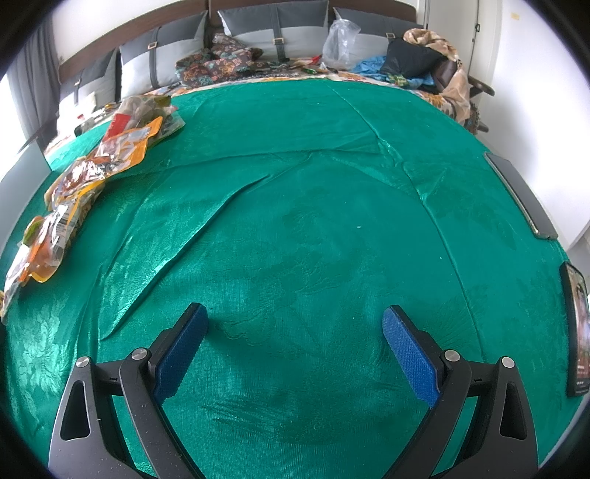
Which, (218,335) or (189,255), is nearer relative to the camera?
(218,335)

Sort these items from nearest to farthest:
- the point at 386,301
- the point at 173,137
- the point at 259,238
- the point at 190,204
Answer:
the point at 386,301, the point at 259,238, the point at 190,204, the point at 173,137

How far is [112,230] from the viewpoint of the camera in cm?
15.6

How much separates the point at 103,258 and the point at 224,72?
924mm

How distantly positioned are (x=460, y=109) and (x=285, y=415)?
120.6 cm

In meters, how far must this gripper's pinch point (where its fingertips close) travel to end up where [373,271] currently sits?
0.053

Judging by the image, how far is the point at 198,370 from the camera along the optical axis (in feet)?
0.323

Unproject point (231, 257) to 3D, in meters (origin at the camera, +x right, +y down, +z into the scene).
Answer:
(-0.039, 0.008, 0.140)

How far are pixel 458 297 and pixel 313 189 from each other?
0.445 ft

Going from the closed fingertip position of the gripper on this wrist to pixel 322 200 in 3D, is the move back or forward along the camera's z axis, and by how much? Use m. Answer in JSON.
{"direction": "forward", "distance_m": 0.041}

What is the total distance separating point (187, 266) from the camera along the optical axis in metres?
0.136

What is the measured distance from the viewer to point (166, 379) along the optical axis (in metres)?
0.062

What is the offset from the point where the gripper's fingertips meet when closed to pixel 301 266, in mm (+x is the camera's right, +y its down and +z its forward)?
(4, -23, 7)

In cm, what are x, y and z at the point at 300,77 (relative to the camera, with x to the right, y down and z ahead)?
(2.9, -65.9, 71.9)

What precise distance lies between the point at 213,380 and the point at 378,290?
10.4 centimetres

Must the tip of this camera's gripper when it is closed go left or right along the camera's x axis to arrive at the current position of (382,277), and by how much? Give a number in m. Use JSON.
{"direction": "right", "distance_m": 0.053}

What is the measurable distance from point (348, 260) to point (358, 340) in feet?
0.164

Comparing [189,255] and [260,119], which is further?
[260,119]

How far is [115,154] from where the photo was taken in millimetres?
180

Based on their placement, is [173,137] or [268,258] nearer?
[268,258]

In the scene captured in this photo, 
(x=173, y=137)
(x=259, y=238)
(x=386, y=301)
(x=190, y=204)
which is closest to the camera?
(x=386, y=301)

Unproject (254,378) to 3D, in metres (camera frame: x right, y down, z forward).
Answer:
(-0.019, 0.066, 0.098)

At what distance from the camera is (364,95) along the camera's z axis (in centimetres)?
36.0

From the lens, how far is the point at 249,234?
5.95 inches

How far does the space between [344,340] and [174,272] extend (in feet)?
0.365

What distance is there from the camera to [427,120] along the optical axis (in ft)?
0.997

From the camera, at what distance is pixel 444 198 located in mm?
176
